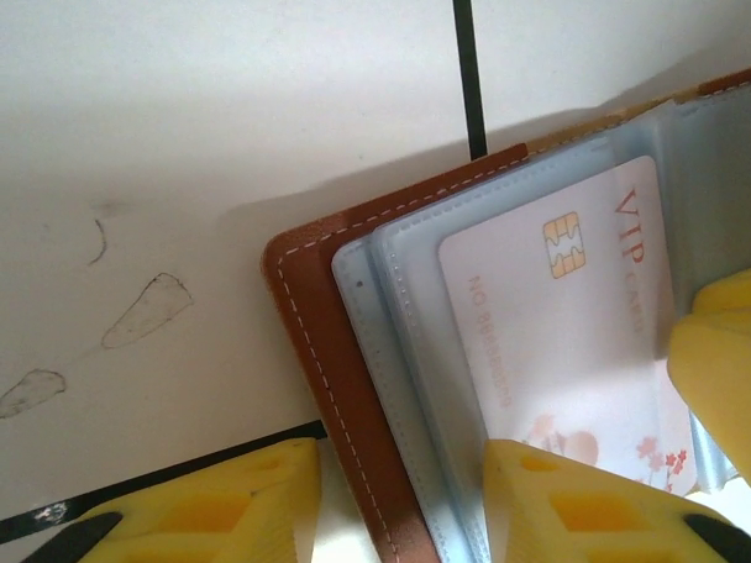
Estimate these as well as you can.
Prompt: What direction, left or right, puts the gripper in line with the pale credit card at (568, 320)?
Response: My answer: right.

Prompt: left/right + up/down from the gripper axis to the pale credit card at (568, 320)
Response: To center the pale credit card at (568, 320) on the tool axis, the gripper moves 3.3 cm to the right and 2.3 cm up.

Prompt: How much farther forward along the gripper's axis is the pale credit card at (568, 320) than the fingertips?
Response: The pale credit card at (568, 320) is 1.5 cm ahead.

